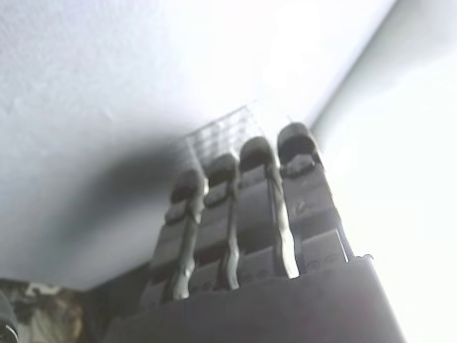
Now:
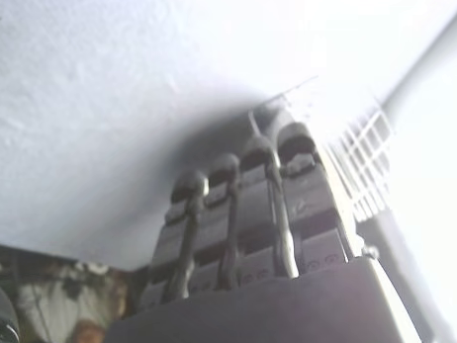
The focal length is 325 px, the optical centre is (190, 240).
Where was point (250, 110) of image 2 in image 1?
[186, 136]
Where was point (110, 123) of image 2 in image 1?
[50, 149]
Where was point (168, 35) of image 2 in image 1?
[101, 73]
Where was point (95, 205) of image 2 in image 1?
[41, 226]
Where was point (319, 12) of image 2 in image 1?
[236, 54]
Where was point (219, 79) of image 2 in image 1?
[153, 110]
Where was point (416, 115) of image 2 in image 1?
[336, 138]
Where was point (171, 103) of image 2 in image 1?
[110, 131]
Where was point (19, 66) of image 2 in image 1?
out of view
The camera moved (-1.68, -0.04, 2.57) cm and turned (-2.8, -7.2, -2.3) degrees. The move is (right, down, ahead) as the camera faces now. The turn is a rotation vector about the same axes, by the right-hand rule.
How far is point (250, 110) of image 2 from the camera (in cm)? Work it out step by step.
Same point in image 1: (186, 136)
Lens distortion: small
Without the rotation = (186, 136) rotated by (2.8, 7.2, 2.3) degrees = (232, 118)
Parallax in x = 232 - 250 = -18 px
Pixels from centre = 232 - 190 = 42 px
Depth = (focal length * move right - pixels from centre * move ahead) / parallax = (325 * (-1.68) - 42 * 2.57) / (-18) = (-546 - 107.94) / (-18) = -653.94 / (-18) = 36.3 cm
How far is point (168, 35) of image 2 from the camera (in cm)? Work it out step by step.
Same point in image 1: (101, 73)
Lens distortion: small
Without the rotation = (101, 73) rotated by (2.8, 7.2, 2.3) degrees = (149, 54)
Parallax in x = 149 - 168 = -19 px
Pixels from centre = 149 - 190 = -41 px
Depth = (focal length * move right - pixels from centre * move ahead) / parallax = (325 * (-1.68) - (-41) * 2.57) / (-19) = (-546 - (-105.37)) / (-19) = -440.63 / (-19) = 23.2 cm
